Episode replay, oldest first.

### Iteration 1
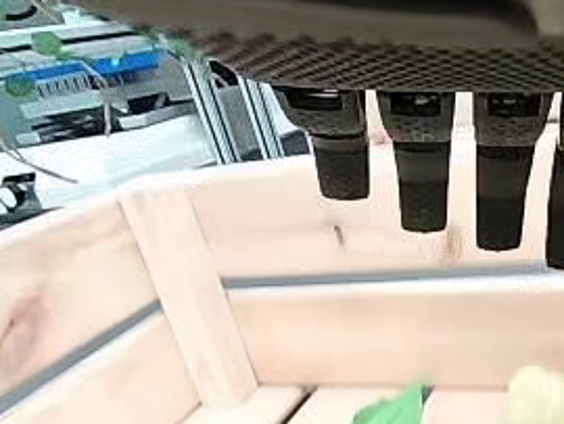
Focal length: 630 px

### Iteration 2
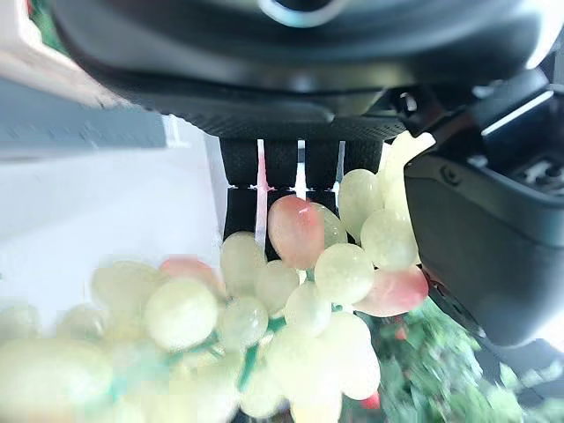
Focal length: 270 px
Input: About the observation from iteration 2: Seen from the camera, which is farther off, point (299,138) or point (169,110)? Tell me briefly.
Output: Point (299,138), by depth.
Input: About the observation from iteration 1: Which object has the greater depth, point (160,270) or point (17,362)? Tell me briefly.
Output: Point (160,270), I'd say.
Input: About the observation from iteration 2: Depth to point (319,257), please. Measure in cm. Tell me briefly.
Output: Its depth is about 9.2 cm.
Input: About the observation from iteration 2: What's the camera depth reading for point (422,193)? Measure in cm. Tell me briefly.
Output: Roughly 6.9 cm.
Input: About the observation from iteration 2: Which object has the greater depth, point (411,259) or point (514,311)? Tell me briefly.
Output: That would be point (411,259).
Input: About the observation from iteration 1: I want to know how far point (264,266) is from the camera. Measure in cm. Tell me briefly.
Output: The camera is 36.0 cm from point (264,266).
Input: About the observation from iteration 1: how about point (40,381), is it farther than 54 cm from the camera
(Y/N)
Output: N
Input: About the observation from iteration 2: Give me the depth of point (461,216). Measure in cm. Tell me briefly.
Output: Its depth is about 6.1 cm.
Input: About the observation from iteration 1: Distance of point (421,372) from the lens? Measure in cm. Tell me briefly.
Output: About 32.3 cm from the camera.
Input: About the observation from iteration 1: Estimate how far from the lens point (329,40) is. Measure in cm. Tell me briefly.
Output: 6.5 cm, roughly.
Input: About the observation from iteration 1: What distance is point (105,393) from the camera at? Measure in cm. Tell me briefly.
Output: I'd say 34.5 cm.
